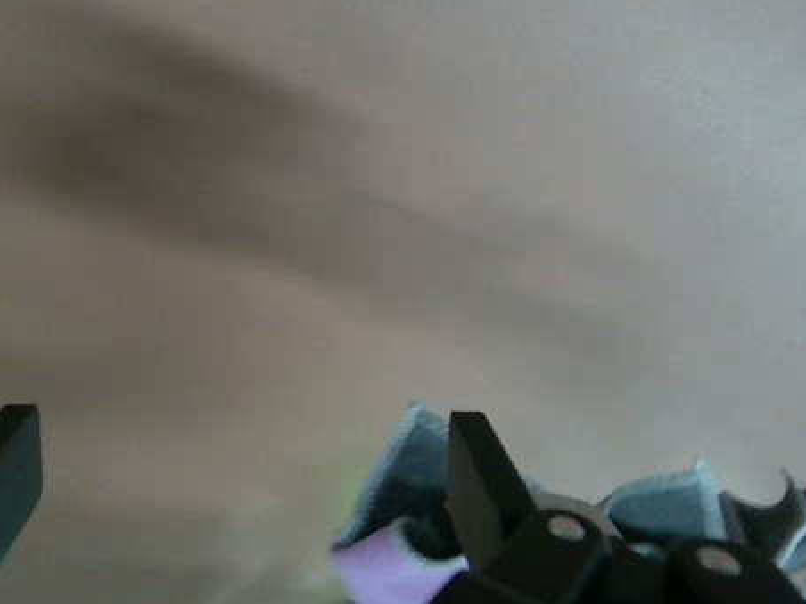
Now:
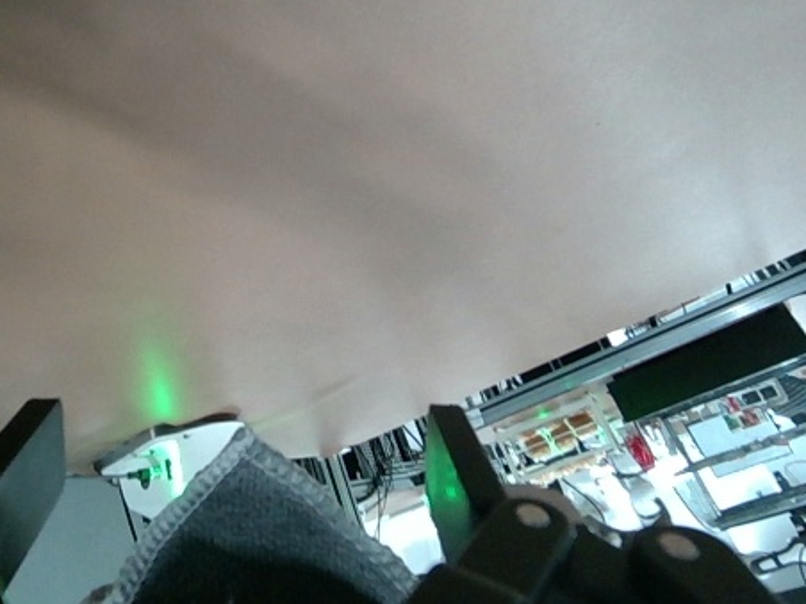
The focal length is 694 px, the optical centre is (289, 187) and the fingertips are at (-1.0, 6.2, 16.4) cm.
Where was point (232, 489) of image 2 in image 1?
[413, 444]
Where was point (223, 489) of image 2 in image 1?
[408, 445]
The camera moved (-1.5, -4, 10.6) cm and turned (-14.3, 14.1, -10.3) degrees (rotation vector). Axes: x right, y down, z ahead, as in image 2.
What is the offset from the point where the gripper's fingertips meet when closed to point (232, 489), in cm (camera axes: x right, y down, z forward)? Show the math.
In image 1: (413, 444)
Lens distortion: small
With the camera's turn undone = (413, 444) rotated by (14.3, -14.1, 10.3) degrees = (209, 261)
Parallax in y = 261 - 489 = -228 px
Pixels from centre = 261 - 187 = 74 px
Depth = (focal length * move down - pixels from centre * move ahead) / parallax = (694 * (-4) - 74 * 10.6) / (-228) = (-2776 - 784.4) / (-228) = -3560.4 / (-228) = 15.6 cm
Right of the camera = (x - centre x) * depth / focal length = (232 - 289) * 15.6 / 694 = -1.3 cm
Down from the camera = (y - centre y) * depth / focal length = (489 - 187) * 15.6 / 694 = 6.8 cm
From the fingertips = (right, down, depth) - fingertips = (-1.3, 6.8, 15.6) - (-1.0, 6.2, 16.4) = (-0.3, 0.6, -0.8) cm
Between the fingers? yes
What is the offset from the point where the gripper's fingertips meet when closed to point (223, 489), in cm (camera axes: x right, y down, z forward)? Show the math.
In image 1: (408, 445)
Lens distortion: small
With the camera's turn undone = (408, 445) rotated by (14.3, -14.1, 10.3) degrees = (204, 261)
Parallax in y = 261 - 489 = -228 px
Pixels from centre = 261 - 187 = 74 px
Depth = (focal length * move down - pixels from centre * move ahead) / parallax = (694 * (-4) - 74 * 10.6) / (-228) = (-2776 - 784.4) / (-228) = -3560.4 / (-228) = 15.6 cm
Right of the camera = (x - centre x) * depth / focal length = (223 - 289) * 15.6 / 694 = -1.5 cm
Down from the camera = (y - centre y) * depth / focal length = (489 - 187) * 15.6 / 694 = 6.8 cm
From the fingertips = (right, down, depth) - fingertips = (-1.5, 6.8, 15.6) - (-1.0, 6.2, 16.4) = (-0.5, 0.6, -0.8) cm
Between the fingers? yes
